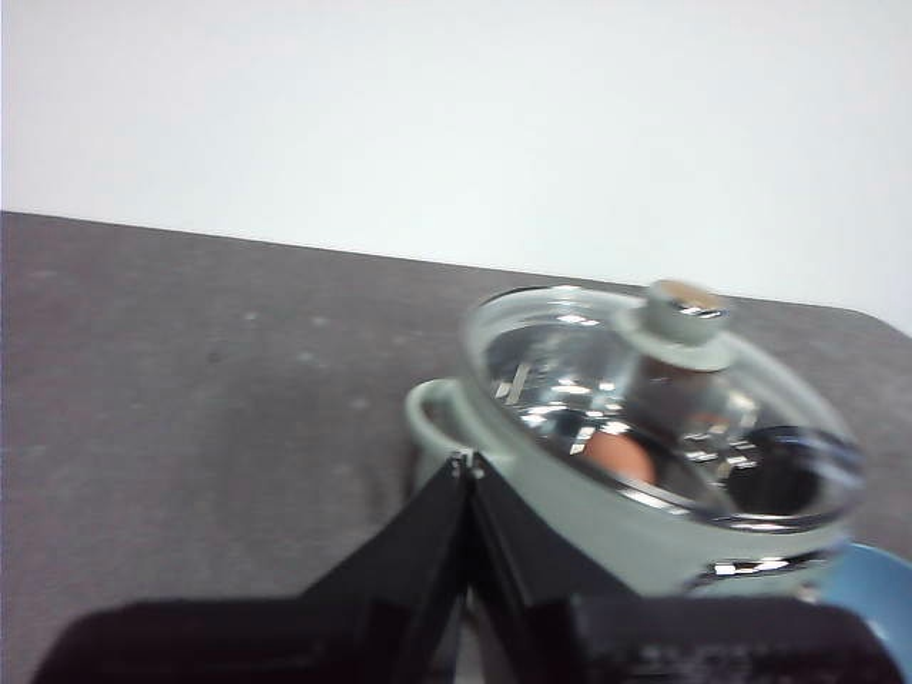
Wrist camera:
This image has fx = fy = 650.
Would pulling the steamer to the left bring it closer to the centre of the photo?
Answer: yes
Turning the camera which way, right or left, would fail to move the brown egg at (619, 455) toward the centre of the frame?
Answer: left
If a tool sits on the left side of the brown egg at (619, 455) in the camera's view and pushes it sideways, will the brown egg at (619, 455) move away from the gripper?
Answer: yes
If a hook dragged the steamer horizontally until it reached the nearer side edge of the picture, would it move left or right?
Answer: right
